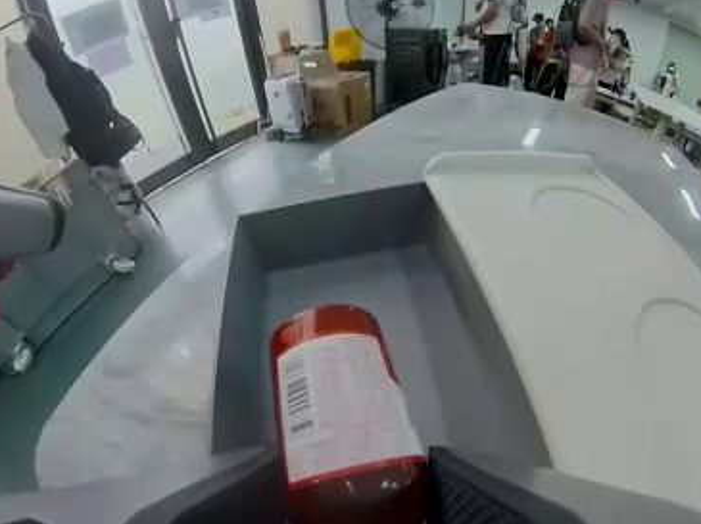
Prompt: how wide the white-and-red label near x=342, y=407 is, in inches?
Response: 1.4 inches

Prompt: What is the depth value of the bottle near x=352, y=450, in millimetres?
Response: 69 millimetres

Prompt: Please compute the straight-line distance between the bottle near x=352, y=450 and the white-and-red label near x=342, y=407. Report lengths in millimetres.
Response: 12 millimetres

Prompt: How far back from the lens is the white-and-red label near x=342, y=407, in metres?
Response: 0.076 metres

